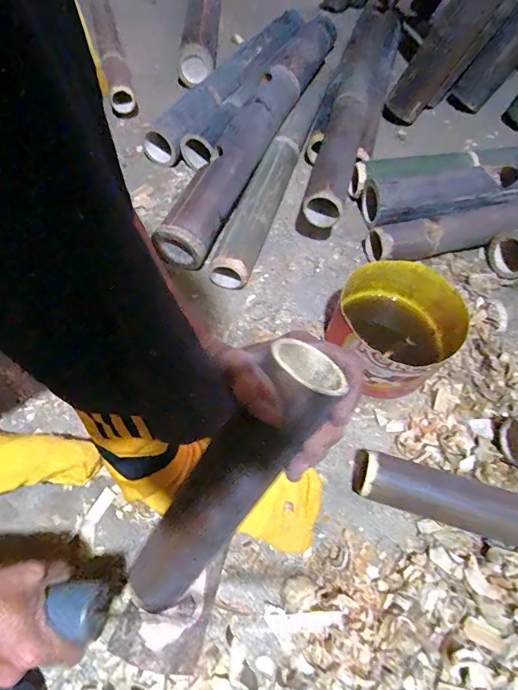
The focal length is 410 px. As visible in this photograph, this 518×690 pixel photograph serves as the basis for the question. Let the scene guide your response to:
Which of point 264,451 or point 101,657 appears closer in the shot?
point 264,451

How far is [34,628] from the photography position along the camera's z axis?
29.7cm

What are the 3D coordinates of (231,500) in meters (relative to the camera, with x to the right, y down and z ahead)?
(-0.018, 0.102, 0.271)

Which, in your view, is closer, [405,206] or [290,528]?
[290,528]

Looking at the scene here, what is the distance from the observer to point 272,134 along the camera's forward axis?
0.727 m

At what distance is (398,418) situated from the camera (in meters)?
0.509

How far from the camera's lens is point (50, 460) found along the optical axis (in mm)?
413

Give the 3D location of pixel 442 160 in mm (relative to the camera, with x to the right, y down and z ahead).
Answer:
(288, -290, 649)

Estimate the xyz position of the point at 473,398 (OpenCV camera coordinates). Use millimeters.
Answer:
(269, 67, 520)

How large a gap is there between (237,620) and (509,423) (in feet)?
1.148

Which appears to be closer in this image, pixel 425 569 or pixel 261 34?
pixel 425 569

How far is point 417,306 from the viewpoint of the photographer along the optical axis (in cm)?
55.1

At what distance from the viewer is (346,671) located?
0.365 meters

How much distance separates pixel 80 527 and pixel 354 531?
0.289 m

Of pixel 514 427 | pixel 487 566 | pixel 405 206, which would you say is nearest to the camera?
pixel 487 566

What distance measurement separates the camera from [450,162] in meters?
0.646

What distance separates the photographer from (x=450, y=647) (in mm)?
378

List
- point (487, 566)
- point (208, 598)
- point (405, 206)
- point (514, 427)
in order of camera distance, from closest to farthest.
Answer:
1. point (208, 598)
2. point (487, 566)
3. point (514, 427)
4. point (405, 206)

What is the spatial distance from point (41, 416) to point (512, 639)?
545 millimetres

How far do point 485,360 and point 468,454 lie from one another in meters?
0.140

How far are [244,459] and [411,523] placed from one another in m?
0.277

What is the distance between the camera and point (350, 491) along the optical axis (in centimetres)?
46.8

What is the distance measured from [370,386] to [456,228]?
1.009ft
